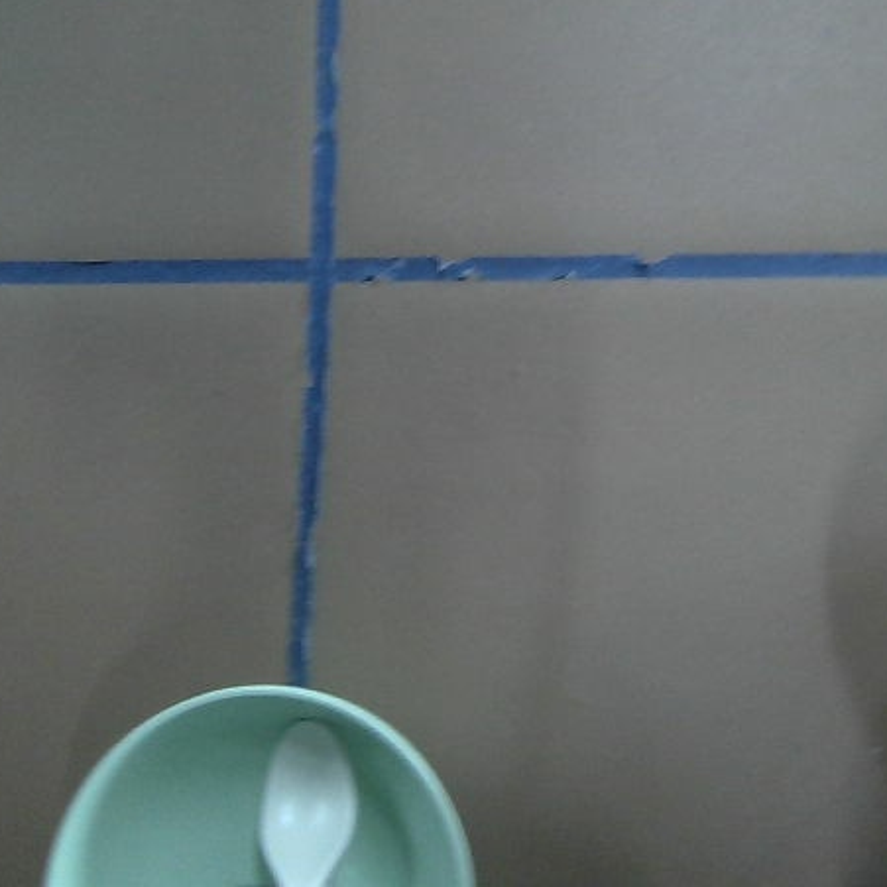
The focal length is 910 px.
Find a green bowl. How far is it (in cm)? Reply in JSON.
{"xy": [101, 809], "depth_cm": 29.9}
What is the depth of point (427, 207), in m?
0.371
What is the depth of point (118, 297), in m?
0.374
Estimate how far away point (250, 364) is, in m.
0.367
